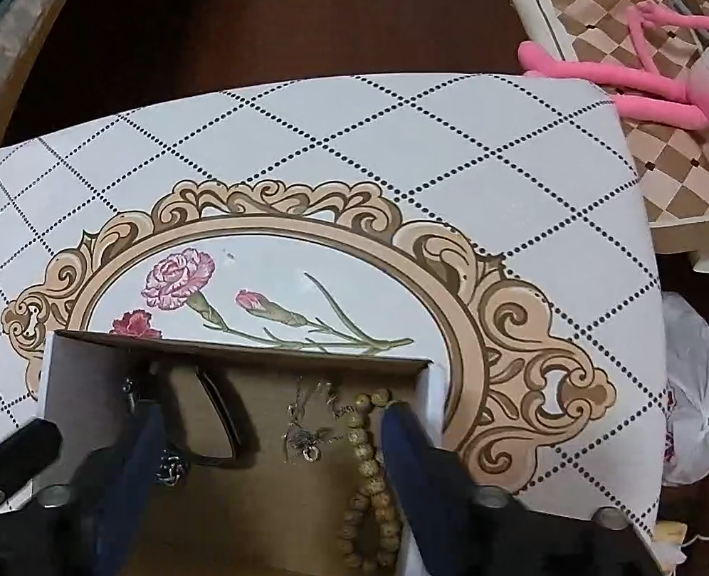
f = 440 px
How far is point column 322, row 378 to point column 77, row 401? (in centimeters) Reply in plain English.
The actual distance between point column 322, row 378 and point column 77, row 401 is close to 13.0 centimeters.

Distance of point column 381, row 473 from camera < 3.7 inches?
No

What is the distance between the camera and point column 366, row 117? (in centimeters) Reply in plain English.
Measured from the camera, point column 366, row 117 is 26.3 centimeters away.

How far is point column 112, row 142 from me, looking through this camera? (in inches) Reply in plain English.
The distance between the lens and point column 112, row 142 is 11.2 inches.

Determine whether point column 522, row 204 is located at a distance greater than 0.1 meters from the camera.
Yes

